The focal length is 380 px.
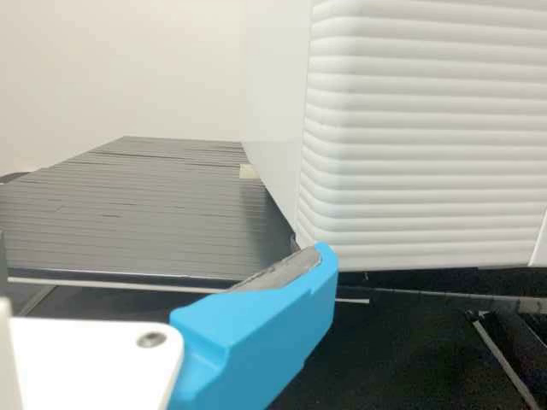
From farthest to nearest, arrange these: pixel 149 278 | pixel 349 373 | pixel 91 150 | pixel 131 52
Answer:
1. pixel 131 52
2. pixel 91 150
3. pixel 349 373
4. pixel 149 278

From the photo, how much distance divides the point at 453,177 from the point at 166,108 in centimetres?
84.3

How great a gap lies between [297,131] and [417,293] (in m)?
0.142

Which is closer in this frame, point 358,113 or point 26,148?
point 358,113

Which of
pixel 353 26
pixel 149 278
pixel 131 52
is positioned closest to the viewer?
pixel 353 26

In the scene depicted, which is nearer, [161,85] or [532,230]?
[532,230]

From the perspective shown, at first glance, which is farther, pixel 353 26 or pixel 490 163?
pixel 490 163

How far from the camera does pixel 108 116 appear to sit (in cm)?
94.1

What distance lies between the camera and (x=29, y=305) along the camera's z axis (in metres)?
0.502

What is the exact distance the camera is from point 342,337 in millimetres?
470

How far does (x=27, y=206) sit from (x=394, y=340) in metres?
0.440

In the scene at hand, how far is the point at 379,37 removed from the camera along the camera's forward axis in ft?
0.540

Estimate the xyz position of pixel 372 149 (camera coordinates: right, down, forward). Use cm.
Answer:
(4.7, -2.6, 18.3)

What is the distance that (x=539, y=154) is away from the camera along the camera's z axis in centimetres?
18.9

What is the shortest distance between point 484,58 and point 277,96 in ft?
0.504

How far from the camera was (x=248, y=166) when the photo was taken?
0.615 meters

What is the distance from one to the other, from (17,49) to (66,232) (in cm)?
78.9

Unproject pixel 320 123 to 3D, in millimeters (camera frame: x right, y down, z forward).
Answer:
(23, -39, 188)

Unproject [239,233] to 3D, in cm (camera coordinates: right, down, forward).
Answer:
(-3.1, 2.7, 35.6)

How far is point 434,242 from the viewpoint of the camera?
204 millimetres

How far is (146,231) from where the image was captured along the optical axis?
0.355 m

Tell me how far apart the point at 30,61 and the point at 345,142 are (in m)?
0.989

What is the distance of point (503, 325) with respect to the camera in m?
0.449
